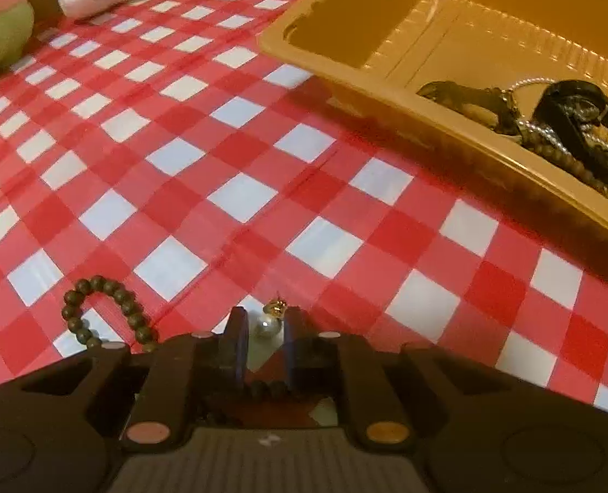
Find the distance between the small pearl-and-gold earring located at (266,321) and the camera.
17.0 cm

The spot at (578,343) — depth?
16.1 cm

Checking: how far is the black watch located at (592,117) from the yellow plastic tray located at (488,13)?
14.0 cm

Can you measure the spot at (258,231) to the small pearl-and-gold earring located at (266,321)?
5.1 cm

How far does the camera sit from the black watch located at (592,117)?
19.5 cm

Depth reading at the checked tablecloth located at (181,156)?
23.6 cm

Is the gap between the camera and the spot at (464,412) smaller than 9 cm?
Yes

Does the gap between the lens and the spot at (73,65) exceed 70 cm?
No

